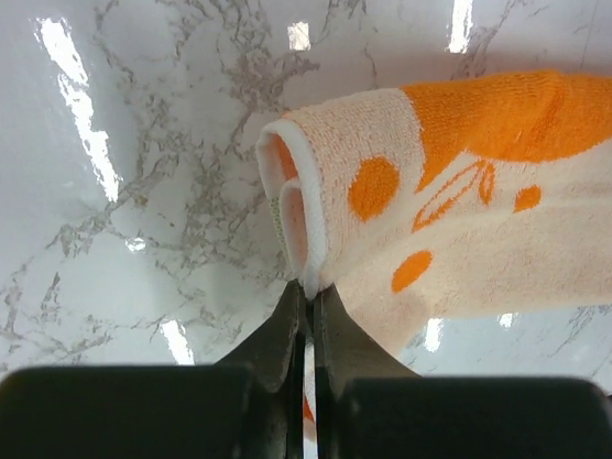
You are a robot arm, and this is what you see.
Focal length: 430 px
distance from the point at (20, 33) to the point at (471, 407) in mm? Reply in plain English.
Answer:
The distance of the point at (20, 33) from the point at (471, 407) is about 155mm.
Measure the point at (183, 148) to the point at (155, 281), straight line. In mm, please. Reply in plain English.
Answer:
The real-world distance between the point at (183, 148) and the point at (155, 281) is approximately 61mm.
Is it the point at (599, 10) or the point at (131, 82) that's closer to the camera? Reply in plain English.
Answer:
Between the point at (131, 82) and the point at (599, 10), the nearer to the camera turns out to be the point at (131, 82).
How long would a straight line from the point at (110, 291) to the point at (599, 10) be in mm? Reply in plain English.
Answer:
The distance separating the point at (110, 291) and the point at (599, 10) is roughly 241mm.
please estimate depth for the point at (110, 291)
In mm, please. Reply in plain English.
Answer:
Measured from the camera, the point at (110, 291) is 182mm away.
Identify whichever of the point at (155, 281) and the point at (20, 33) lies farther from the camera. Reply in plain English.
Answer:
Of the point at (155, 281) and the point at (20, 33), the more remote from the camera is the point at (155, 281).
